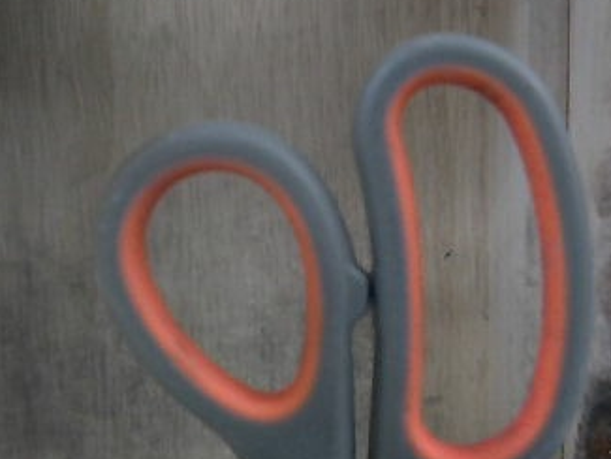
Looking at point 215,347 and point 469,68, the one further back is point 215,347.
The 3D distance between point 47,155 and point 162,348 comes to 115mm.
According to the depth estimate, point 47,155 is 239mm from the camera.
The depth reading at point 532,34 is 207mm.
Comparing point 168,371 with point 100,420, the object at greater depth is point 100,420.
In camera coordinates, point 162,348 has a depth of 141mm.
